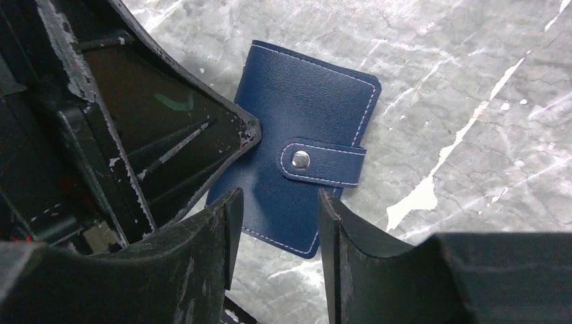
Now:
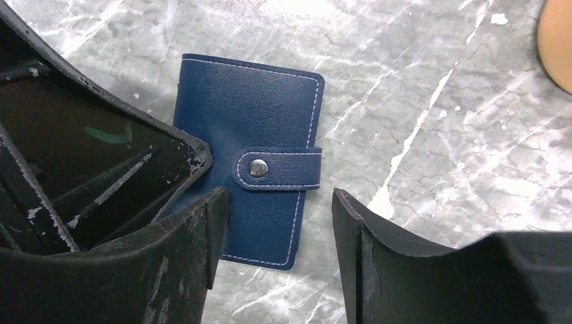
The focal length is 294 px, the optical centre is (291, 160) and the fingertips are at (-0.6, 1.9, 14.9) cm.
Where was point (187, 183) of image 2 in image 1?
[237, 155]
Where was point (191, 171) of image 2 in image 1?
[241, 144]
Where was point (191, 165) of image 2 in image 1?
[241, 138]
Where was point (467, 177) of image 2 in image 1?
[525, 176]
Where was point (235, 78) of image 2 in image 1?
[296, 71]
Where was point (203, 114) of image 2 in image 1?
[260, 99]
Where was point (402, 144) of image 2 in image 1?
[454, 135]
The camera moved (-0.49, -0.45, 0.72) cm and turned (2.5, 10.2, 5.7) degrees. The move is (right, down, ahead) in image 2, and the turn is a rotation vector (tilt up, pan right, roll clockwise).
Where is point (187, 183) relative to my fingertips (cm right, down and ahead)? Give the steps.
In image 1: (237, 155)
Lens distortion: small
Without the rotation = (237, 155) rotated by (-2.5, -10.2, -5.7) degrees = (181, 176)
Shift in y = 176 - 183 = -7 px, too small to triangulate
Estimated depth: about 13.5 cm
Right of the camera = (x - centre x) * depth / focal length = (187 - 291) * 13.5 / 294 = -4.8 cm
Down from the camera = (y - centre y) * depth / focal length = (183 - 160) * 13.5 / 294 = 1.1 cm
From the fingertips = (right, down, depth) - fingertips = (-4.8, 1.1, 13.5) - (-0.6, 1.9, 14.9) = (-4.2, -0.8, -1.4) cm
Between the fingers? maybe
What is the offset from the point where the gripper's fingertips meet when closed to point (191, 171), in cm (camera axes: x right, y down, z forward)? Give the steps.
In image 1: (241, 144)
Lens distortion: small
Without the rotation = (241, 144) rotated by (-2.5, -10.2, -5.7) degrees = (184, 164)
Shift in x = 184 - 191 = -7 px, too small to triangulate
Estimated depth: about 13.8 cm
Right of the camera = (x - centre x) * depth / focal length = (191 - 291) * 13.8 / 294 = -4.7 cm
Down from the camera = (y - centre y) * depth / focal length = (171 - 160) * 13.8 / 294 = 0.5 cm
From the fingertips = (right, down, depth) - fingertips = (-4.7, 0.5, 13.8) - (-0.6, 1.9, 14.9) = (-4.1, -1.4, -1.1) cm
Between the fingers? maybe
